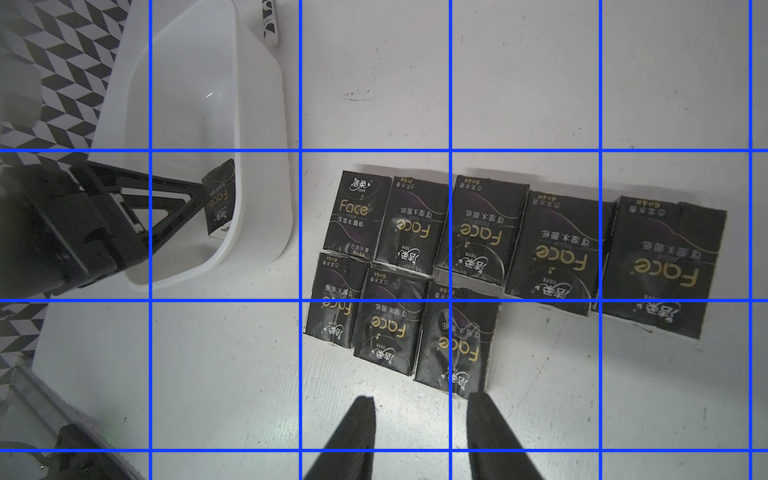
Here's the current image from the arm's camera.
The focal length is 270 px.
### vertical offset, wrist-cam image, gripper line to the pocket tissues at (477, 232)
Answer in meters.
0.021 meters up

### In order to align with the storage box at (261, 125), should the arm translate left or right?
left

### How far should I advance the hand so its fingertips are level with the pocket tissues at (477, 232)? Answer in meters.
0.093 meters

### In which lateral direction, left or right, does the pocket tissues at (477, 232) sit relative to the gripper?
right

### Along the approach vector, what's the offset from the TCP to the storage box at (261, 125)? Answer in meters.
0.187 meters

